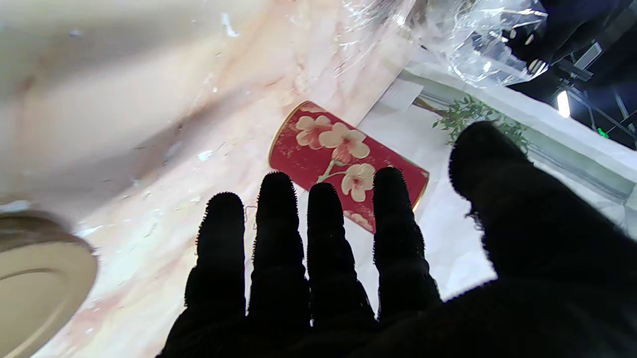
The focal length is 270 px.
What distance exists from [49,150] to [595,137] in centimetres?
118.8

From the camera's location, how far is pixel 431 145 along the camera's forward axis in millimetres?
766

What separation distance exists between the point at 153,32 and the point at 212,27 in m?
0.036

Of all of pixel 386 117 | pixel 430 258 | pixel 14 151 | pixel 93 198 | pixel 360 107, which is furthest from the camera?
pixel 386 117

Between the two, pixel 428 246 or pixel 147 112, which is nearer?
pixel 147 112

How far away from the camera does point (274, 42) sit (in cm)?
21.0

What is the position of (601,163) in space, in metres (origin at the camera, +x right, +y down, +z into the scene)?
(0.842, -0.037, 0.810)

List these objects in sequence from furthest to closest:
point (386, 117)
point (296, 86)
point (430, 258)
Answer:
1. point (386, 117)
2. point (430, 258)
3. point (296, 86)

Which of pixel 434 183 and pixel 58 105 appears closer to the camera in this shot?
pixel 58 105

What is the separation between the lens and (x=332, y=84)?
390 millimetres

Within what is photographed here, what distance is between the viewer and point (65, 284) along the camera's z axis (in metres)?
0.133

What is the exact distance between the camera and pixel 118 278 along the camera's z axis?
0.200 meters

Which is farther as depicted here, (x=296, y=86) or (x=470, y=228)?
(x=470, y=228)

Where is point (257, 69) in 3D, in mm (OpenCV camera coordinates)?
(-51, -82, 210)

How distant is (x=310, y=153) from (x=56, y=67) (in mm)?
222

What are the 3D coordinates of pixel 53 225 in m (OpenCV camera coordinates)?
(-0.125, 0.023, 0.124)

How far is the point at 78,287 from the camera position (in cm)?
14.0

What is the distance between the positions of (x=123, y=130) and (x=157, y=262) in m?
0.144

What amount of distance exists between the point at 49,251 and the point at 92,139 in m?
0.052

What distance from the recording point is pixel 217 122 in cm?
20.4

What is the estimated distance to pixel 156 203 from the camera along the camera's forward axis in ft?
0.633

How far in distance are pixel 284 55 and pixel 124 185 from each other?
15.5cm

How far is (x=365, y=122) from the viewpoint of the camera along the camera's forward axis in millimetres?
795
